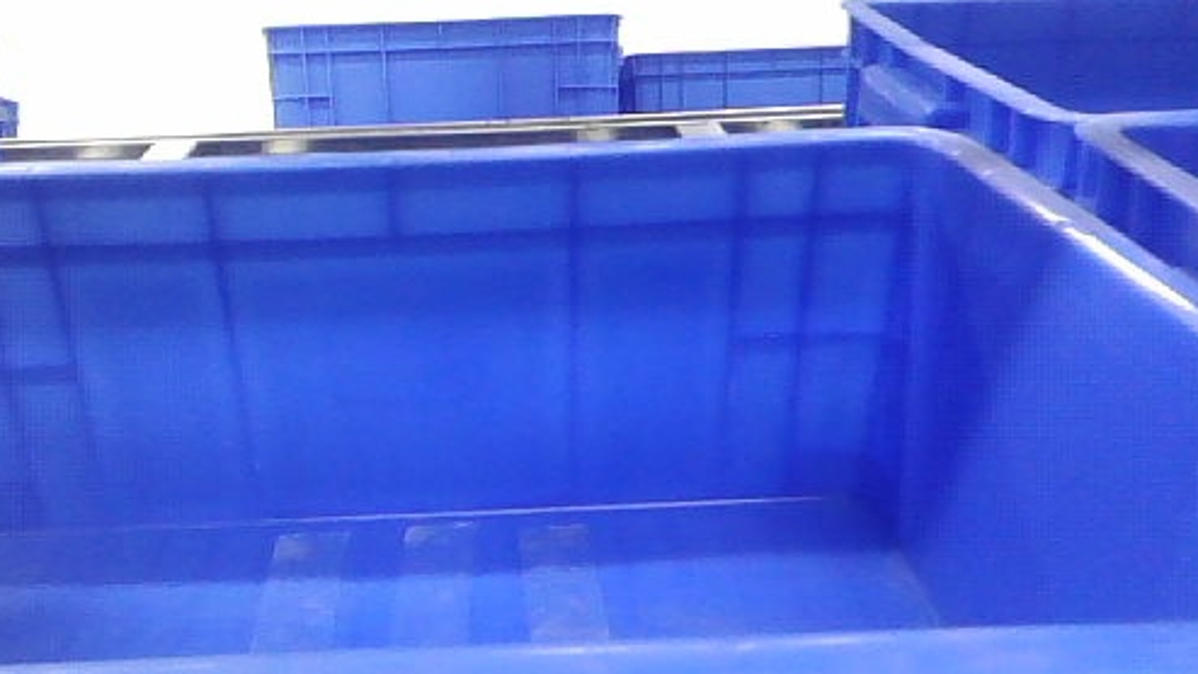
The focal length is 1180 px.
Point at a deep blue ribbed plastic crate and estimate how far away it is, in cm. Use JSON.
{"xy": [474, 69], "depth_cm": 120.9}
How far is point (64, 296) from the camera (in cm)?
45.1
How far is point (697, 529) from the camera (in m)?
0.483
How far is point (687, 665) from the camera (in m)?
0.168
